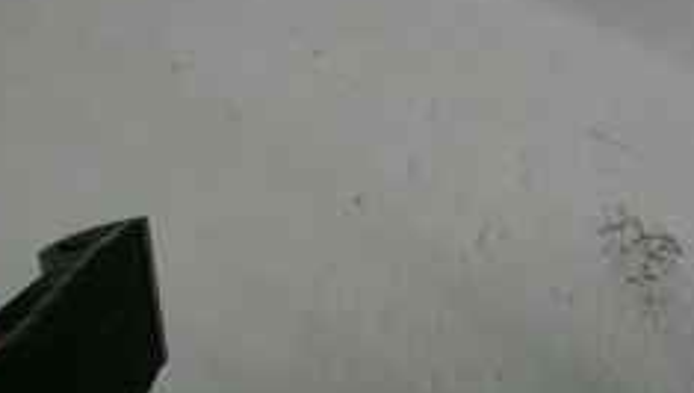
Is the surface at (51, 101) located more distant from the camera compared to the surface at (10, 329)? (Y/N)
Y.
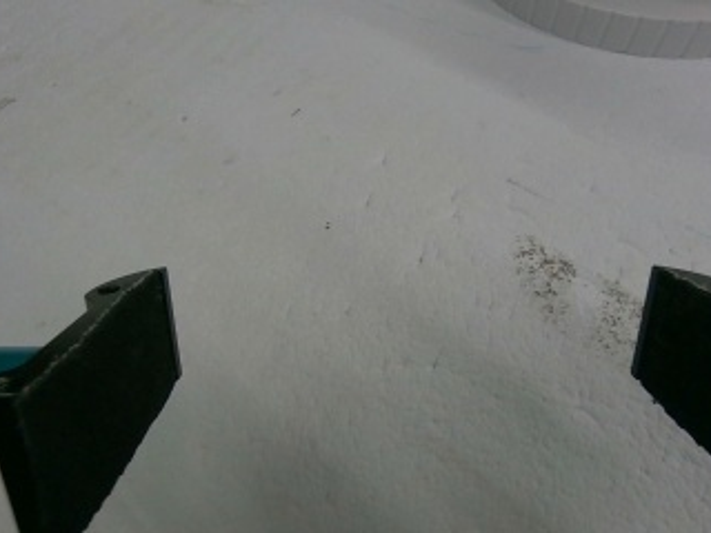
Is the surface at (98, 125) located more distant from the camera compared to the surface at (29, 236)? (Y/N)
Y.
